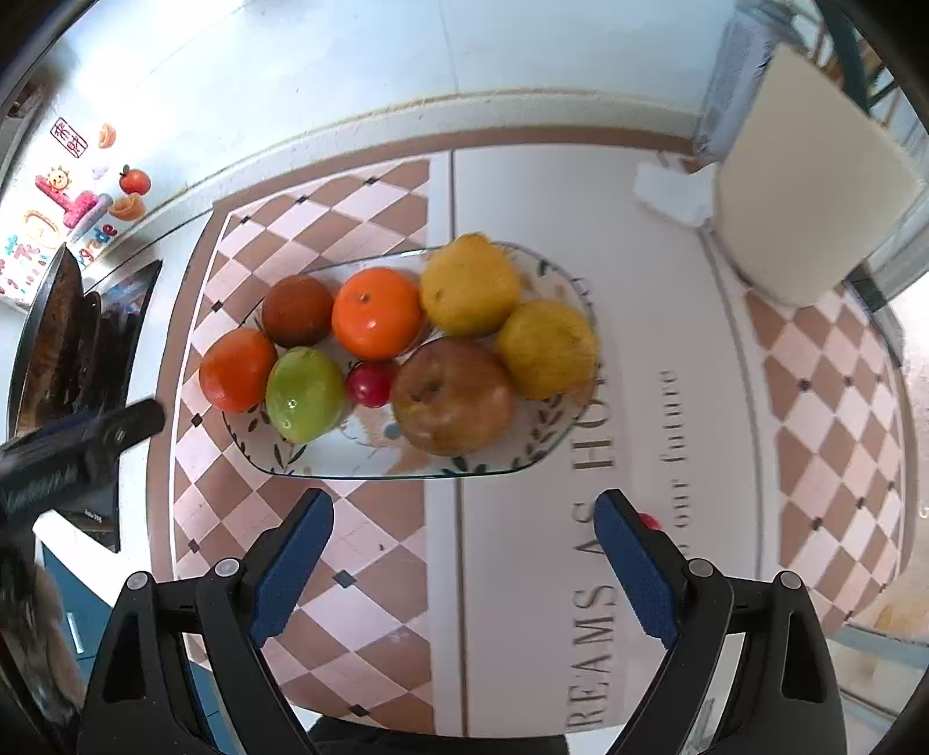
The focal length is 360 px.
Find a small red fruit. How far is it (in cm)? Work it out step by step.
Position in the image: (370, 384)
Opposite edges: (371, 363), (371, 407)
Size in the image = 407 - 363 = 44 px
Physical size ~ 2.8 cm
Depth = focal length * physical size / size in the image = 360 * 2.8 / 44 = 22.9 cm
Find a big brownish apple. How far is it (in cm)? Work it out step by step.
Position in the image: (454, 396)
Opposite edges: (398, 424), (505, 371)
Size in the image = sqrt((505 - 398)**2 + (424 - 371)**2) = 119 px
Physical size ~ 6.2 cm
Depth = focal length * physical size / size in the image = 360 * 6.2 / 119 = 18.8 cm
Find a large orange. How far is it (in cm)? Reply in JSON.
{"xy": [237, 369], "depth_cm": 20.1}
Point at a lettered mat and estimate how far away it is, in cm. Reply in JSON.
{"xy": [639, 407], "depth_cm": 22.1}
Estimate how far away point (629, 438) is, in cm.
21.7
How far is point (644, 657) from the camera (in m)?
0.174
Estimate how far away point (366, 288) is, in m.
0.207
